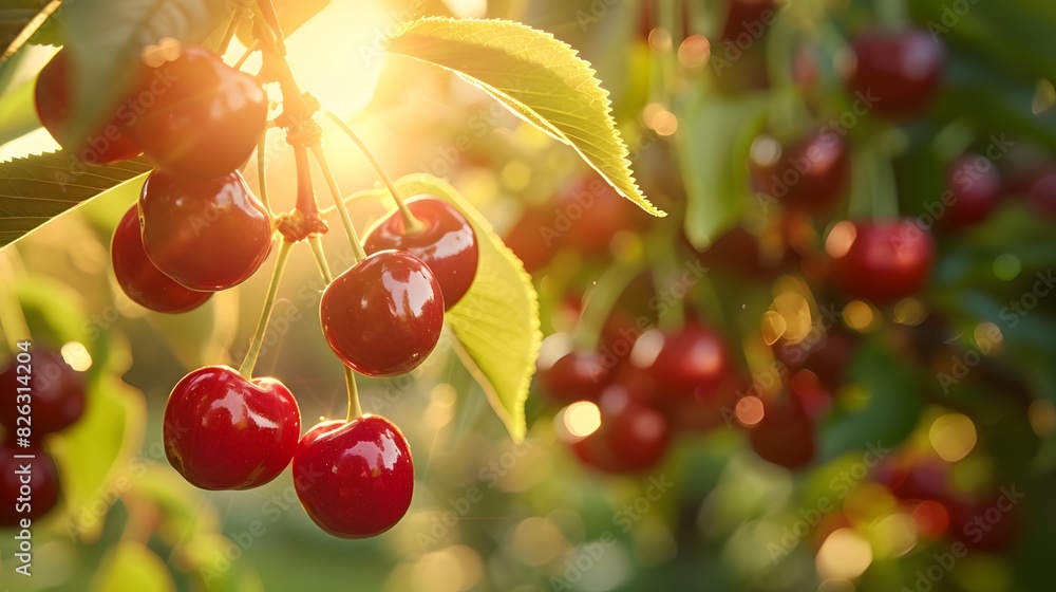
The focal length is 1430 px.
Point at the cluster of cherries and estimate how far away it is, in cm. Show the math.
Location: (227, 250)
Edge pixels: (62, 51), (400, 516)
Apparent size = sqrt((400 - 62)^2 + (516 - 51)^2) = 575 px
Physical size: about 9.8 cm
Depth = focal length * physical size / apparent size = 1430 * 9.8 / 575 = 24.4 cm
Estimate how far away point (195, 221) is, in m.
0.231
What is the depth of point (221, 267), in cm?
23.8
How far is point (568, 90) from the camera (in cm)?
24.5
